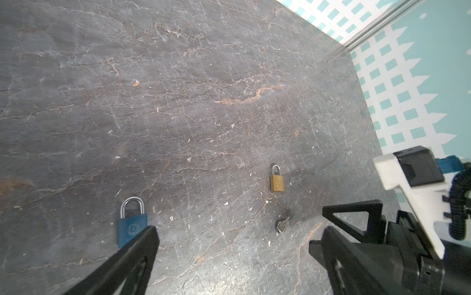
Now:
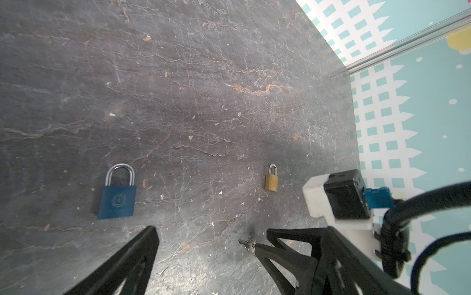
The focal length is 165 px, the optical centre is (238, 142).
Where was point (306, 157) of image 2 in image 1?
[312, 150]
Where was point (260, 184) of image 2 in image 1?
[266, 186]
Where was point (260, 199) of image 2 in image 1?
[267, 201]
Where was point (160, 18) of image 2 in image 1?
[145, 62]
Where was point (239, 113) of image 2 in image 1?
[233, 125]
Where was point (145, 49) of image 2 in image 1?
[136, 93]
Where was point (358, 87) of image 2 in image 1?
[362, 62]
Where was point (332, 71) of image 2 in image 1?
[328, 54]
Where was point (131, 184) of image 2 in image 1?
[142, 213]
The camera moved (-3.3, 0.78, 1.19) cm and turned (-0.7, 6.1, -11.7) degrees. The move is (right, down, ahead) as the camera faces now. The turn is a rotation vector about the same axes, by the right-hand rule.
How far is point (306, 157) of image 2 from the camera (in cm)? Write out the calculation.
Match in image 1: (312, 150)
Lens distortion: small
Corrected for the turn = (312, 150) rotated by (0.7, -6.1, 11.7) degrees = (289, 160)
Shift in x = 289 - 306 = -17 px
Pixels from centre = 289 - 238 = 51 px
Depth = (focal length · move right - pixels from centre · move ahead) / shift = (165 · (-3.3) - 51 · 1.19) / (-17) = (-544.5 - 60.69) / (-17) = -605.19 / (-17) = 35.6 cm
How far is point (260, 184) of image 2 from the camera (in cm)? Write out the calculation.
Match in image 1: (266, 186)
Lens distortion: small
Corrected for the turn = (266, 186) rotated by (0.7, -6.1, 11.7) degrees = (239, 186)
Shift in x = 239 - 260 = -21 px
Pixels from centre = 239 - 238 = 1 px
Depth = (focal length · move right - pixels from centre · move ahead) / shift = (165 · (-3.3) - 1 · 1.19) / (-21) = (-544.5 - 1.19) / (-21) = -545.69 / (-21) = 26.0 cm
